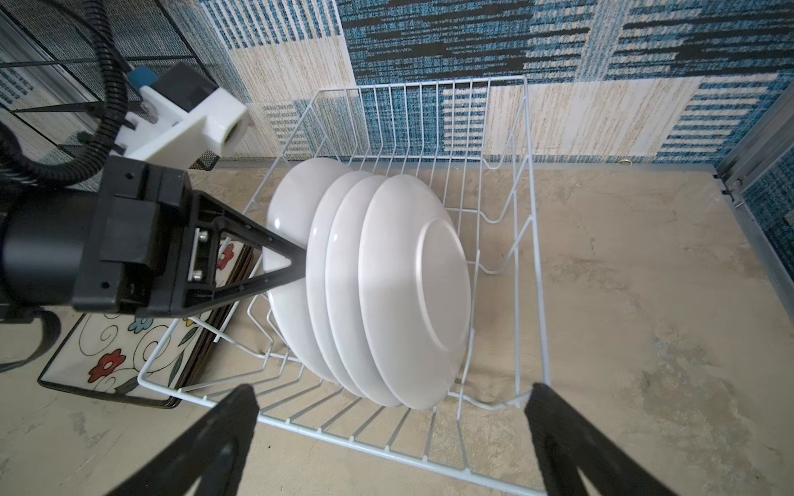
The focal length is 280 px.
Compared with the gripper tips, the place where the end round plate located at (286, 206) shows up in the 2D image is higher.
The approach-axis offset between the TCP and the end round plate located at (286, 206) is 13.4 centimeters.
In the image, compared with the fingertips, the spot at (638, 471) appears lower.
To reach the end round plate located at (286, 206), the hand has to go left.
